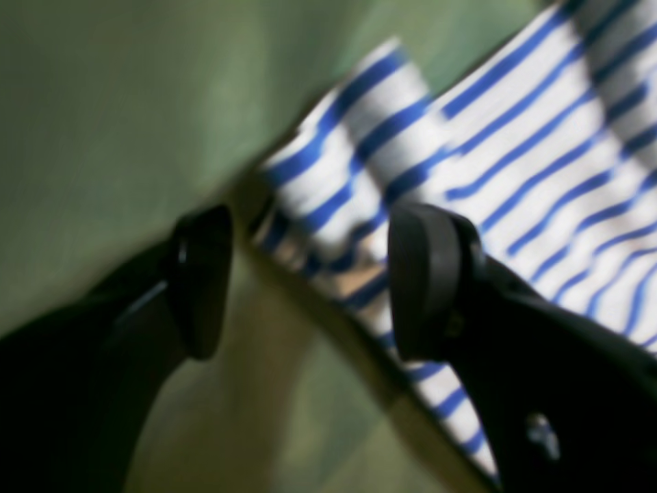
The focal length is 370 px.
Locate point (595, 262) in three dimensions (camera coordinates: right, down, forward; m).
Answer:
(0.126, 0.008, 0.181)

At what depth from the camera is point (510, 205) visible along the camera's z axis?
0.527ft

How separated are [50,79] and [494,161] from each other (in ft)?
0.531

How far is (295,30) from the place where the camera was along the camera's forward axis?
0.438ft

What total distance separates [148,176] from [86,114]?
1.02 inches

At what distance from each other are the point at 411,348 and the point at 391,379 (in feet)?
0.230

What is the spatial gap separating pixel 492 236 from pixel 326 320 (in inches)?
3.09

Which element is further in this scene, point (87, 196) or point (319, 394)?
point (319, 394)

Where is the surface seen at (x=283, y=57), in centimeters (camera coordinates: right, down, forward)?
(-1.6, -6.7, 13.3)

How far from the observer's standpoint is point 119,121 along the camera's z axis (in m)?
0.118

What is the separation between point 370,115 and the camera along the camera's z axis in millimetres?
129

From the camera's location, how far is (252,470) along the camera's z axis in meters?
0.140

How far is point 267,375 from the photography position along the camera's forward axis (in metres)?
0.139

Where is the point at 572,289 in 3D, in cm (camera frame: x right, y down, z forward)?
(11.5, 2.1, 17.9)

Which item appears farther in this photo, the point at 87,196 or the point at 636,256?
the point at 636,256

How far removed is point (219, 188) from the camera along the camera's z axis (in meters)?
0.129

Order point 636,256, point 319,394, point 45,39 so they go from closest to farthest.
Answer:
point 45,39 < point 319,394 < point 636,256

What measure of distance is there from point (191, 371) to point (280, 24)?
0.418ft

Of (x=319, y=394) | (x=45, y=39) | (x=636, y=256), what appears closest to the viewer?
(x=45, y=39)

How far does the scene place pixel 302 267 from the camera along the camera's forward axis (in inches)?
5.43

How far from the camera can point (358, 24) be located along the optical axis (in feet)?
0.461

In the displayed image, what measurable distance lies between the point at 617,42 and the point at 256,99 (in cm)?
15.1

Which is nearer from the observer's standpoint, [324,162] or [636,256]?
[324,162]
